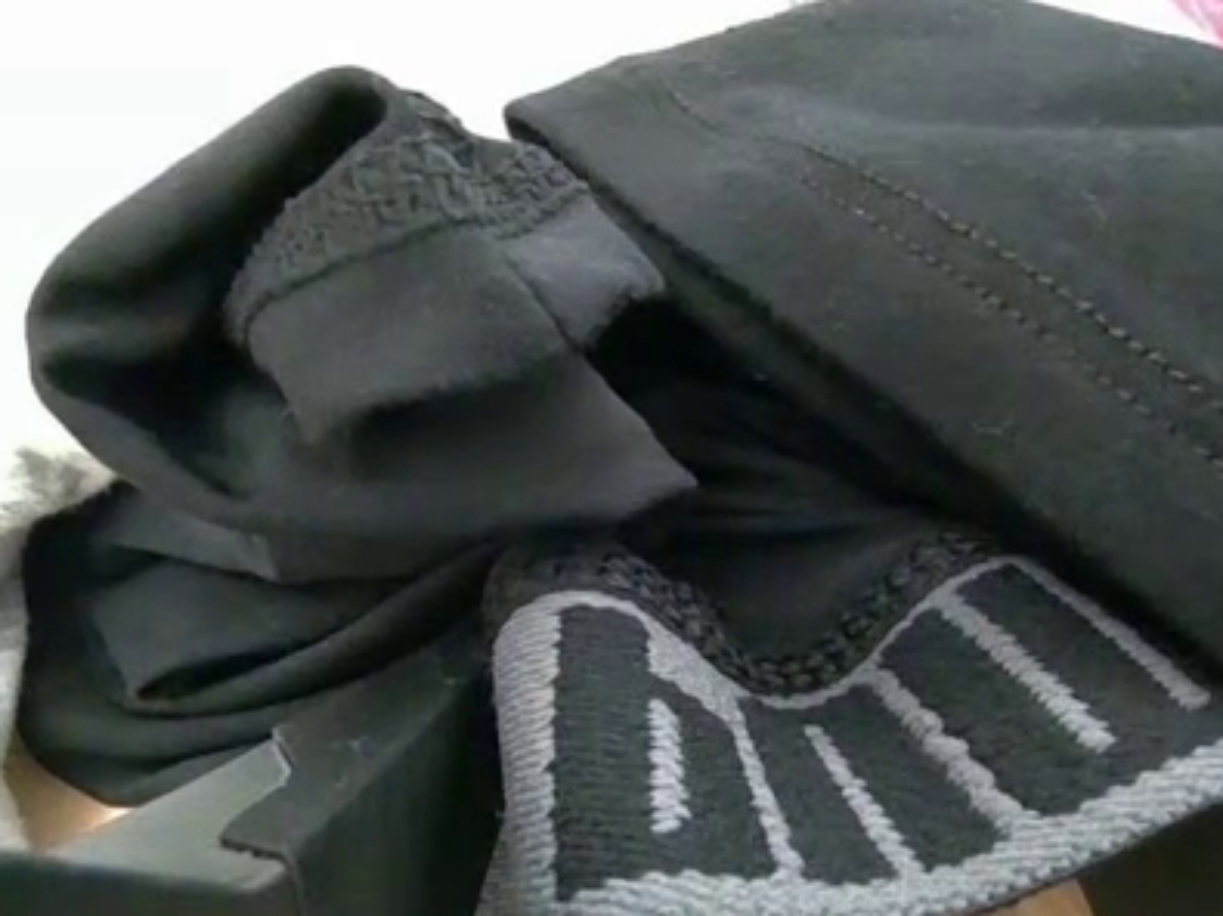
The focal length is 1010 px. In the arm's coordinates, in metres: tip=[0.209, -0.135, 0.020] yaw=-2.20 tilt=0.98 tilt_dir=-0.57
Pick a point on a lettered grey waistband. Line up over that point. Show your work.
Lettered grey waistband: at (924, 756)
Going straight down, the gripper lands at: (776, 661)
Gap right in the image ≈ 0.010 m
Gap up in the image ≈ -0.022 m
Image right, in the arm's axes = (cos(yaw), sin(yaw)) = (cos(-2.20), sin(-2.20)) = (-0.589, -0.808)
Image up, in the arm's axes = (-sin(yaw), cos(yaw)) = (0.808, -0.589)
Move = gap right × image right + gap up × image up = 0.010 × (-0.589, -0.808) + (-0.022) × (0.808, -0.589) = (-0.024, 0.005) m
New position = tip + move = (0.209, -0.135) + (-0.024, 0.005) = (0.185, -0.130) m
Distance to move = √((-0.024)² + 0.005²) = 0.025 m
Lined up to begin with (within 0.02 m)? 0.025 ≥ 0.02, so no
